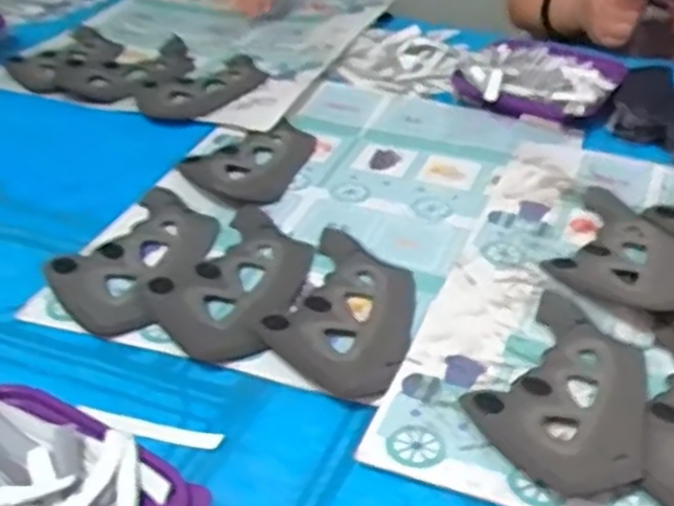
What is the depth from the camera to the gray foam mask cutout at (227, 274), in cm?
69.7
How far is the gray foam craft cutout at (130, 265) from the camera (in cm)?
71.8
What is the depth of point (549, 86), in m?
0.966
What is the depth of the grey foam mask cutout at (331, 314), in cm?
67.3
